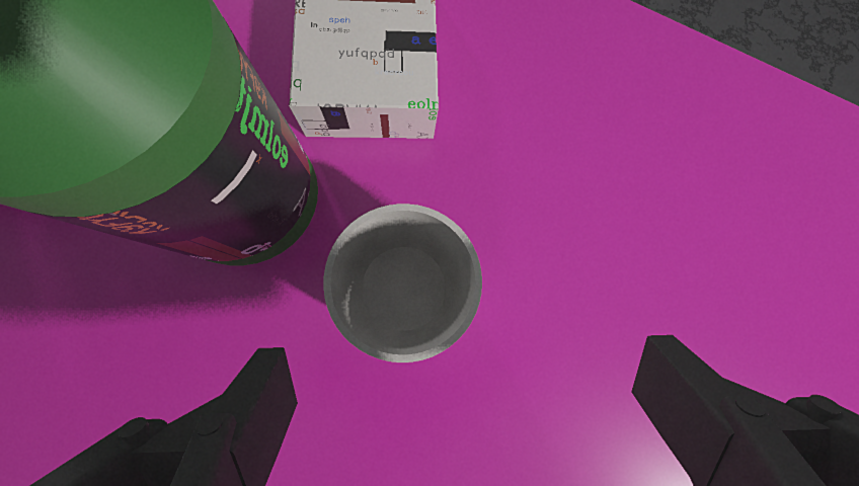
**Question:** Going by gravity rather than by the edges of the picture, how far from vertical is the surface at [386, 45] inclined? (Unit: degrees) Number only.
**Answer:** 90

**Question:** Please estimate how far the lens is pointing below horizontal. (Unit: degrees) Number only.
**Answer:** 78

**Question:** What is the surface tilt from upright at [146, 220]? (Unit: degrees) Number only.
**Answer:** 0

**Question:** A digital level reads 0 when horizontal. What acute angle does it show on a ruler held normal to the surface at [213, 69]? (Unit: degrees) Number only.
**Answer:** 0

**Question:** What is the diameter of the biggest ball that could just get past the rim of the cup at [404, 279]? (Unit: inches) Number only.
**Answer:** 2

